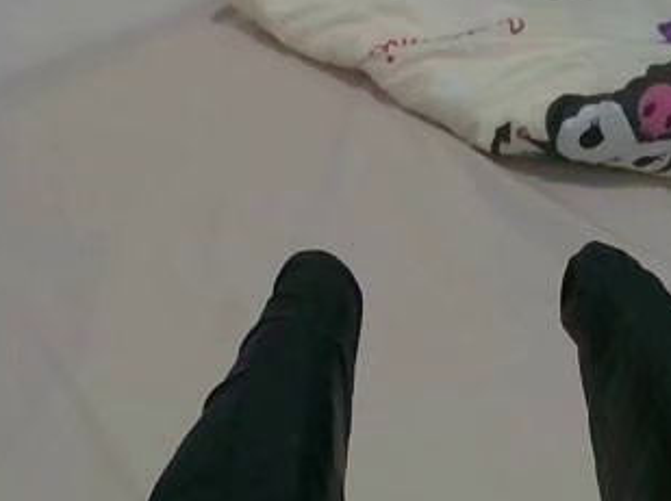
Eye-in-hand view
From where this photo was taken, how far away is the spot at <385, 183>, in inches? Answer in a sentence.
The z-distance from the camera to the spot at <385, 183> is 29.0 in.
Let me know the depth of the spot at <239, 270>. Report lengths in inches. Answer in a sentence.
From the lens, the spot at <239, 270> is about 26.3 in away.
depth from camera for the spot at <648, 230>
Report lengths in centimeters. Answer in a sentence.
From the viewpoint of this photo, the spot at <648, 230> is 67.4 cm away.
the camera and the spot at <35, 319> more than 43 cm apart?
yes
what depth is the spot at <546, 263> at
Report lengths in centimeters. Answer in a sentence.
The spot at <546, 263> has a depth from the camera of 65.5 cm.
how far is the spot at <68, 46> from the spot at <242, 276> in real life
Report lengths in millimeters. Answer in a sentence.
A string stretched from the spot at <242, 276> to the spot at <68, 46> would measure 379 mm.
